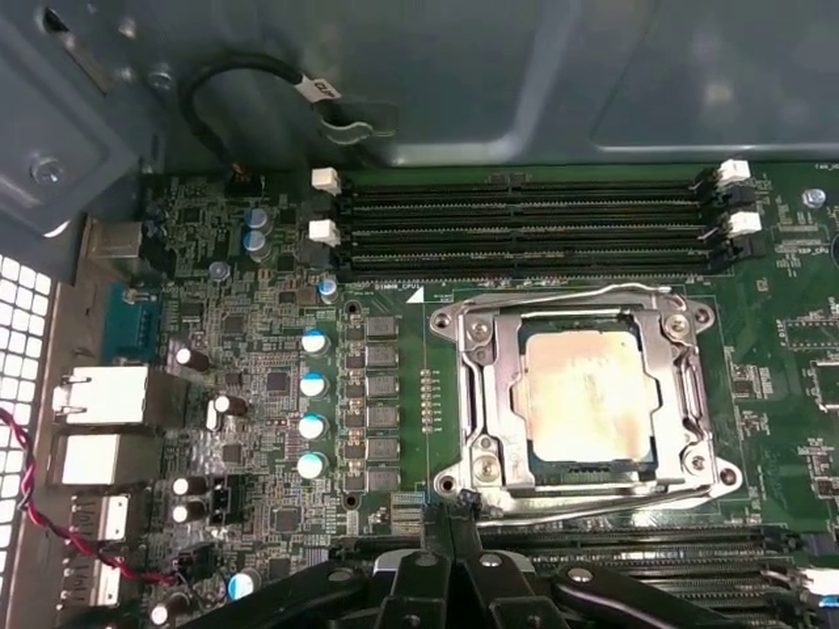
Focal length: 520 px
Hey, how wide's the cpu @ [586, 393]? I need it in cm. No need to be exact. Roughly 5 centimeters
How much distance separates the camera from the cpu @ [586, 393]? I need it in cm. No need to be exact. Roughly 17 centimeters
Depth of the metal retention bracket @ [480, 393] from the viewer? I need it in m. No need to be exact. Roughly 0.18 meters
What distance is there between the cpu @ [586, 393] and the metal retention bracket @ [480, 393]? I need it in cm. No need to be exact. Roughly 4 centimeters
